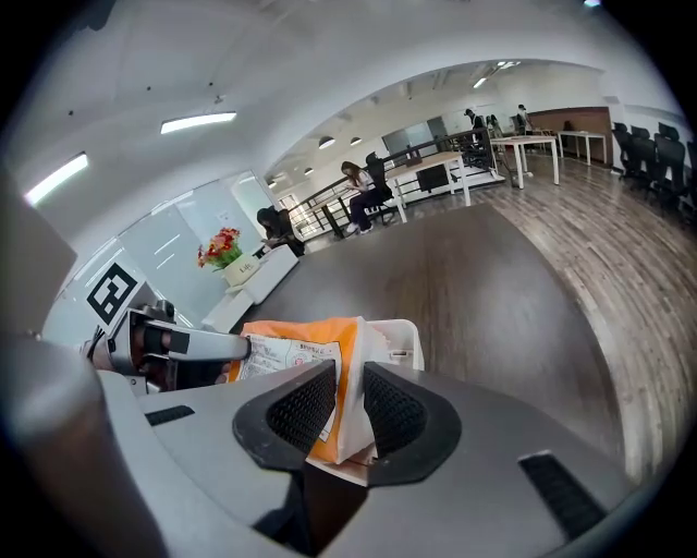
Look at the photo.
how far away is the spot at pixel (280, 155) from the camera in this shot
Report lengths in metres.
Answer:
Roughly 2.925 m from the viewpoint.
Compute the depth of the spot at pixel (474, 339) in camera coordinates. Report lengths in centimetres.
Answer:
The depth is 14.2 cm.
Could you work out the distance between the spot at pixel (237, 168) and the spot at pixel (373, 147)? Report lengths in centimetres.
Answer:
Just about 546.7 cm.
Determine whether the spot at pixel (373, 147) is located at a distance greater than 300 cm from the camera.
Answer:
Yes.
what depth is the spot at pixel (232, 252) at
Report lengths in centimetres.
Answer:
It's 47.6 cm away.
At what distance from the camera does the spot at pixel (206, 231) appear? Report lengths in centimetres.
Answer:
The spot at pixel (206, 231) sits about 226.7 cm away.
